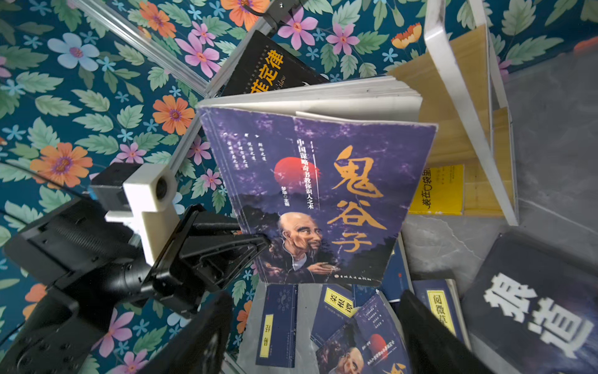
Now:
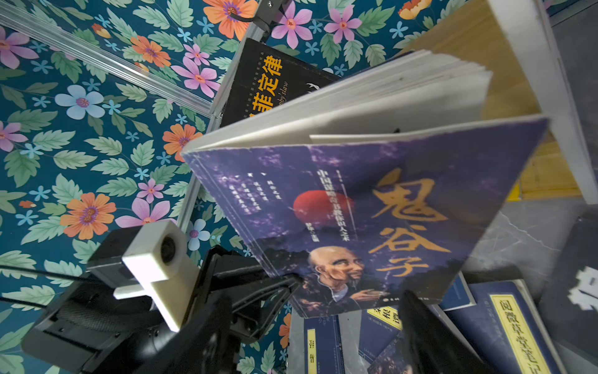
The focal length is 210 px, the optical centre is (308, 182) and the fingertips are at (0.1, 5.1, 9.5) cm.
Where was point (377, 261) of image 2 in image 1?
[332, 232]
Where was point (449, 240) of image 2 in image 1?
[385, 217]
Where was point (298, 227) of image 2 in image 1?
[275, 189]
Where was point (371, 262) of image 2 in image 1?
[328, 233]
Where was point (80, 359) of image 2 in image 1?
[54, 274]
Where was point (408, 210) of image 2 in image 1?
[357, 185]
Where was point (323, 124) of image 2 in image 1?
[307, 106]
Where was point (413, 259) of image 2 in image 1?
[360, 235]
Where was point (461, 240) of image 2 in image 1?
[393, 218]
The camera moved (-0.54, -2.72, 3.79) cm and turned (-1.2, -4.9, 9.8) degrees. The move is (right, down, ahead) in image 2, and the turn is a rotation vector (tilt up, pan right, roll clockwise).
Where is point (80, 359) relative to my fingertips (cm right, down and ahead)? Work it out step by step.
Same point in image 1: (54, 274)
Lens distortion: small, but non-square pixels can throw off triangulation
Depth ≈ 17.8 cm
Right of the camera ≈ -19.4 cm
Down from the camera ≈ 14.0 cm
From the fingertips = (right, down, depth) − fingertips = (-19.4, 14.0, 17.8) − (0.1, 5.1, 9.5) = (-19.5, 8.9, 8.3) cm
Is that point where the fingertips would close? no
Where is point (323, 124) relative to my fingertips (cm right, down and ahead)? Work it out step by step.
Same point in image 1: (307, 106)
Lens distortion: small, but non-square pixels can throw off triangulation
Depth ≈ 9.6 cm
Right of the camera ≈ 0.7 cm
Down from the camera ≈ -2.5 cm
From the fingertips = (right, down, depth) − fingertips = (0.7, -2.5, 9.6) − (0.1, 5.1, 9.5) = (0.6, -7.6, 0.1) cm
Is that point where the fingertips would close? no
